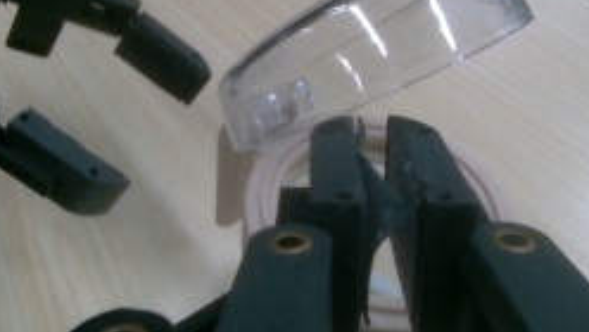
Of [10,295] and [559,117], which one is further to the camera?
[559,117]

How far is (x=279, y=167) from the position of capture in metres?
0.15

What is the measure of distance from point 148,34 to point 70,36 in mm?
173

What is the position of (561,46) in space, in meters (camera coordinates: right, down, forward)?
(0.223, -0.100, 0.411)

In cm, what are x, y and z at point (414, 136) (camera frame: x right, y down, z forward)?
(2.2, -0.5, 9.3)

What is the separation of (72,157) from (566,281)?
14.5 centimetres

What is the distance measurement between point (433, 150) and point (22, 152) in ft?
0.43

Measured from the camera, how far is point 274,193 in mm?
150

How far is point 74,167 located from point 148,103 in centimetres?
16.0

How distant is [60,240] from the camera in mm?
242

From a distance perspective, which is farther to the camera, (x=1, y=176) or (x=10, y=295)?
(x=1, y=176)

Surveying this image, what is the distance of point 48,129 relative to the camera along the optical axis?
164 millimetres

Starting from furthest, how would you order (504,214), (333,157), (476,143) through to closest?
(476,143)
(504,214)
(333,157)

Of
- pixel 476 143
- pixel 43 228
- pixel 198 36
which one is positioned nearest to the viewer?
pixel 43 228

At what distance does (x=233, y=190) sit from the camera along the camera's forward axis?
20.2cm

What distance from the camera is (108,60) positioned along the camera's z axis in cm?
34.3

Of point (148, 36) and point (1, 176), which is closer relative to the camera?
point (148, 36)

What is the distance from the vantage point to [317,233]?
7.1cm

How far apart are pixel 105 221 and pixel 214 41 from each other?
0.555 feet

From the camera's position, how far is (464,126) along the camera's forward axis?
0.33 m

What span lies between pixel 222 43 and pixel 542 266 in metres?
0.33

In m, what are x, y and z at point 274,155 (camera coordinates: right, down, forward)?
(-0.006, -0.003, 0.158)

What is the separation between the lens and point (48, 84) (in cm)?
32.1
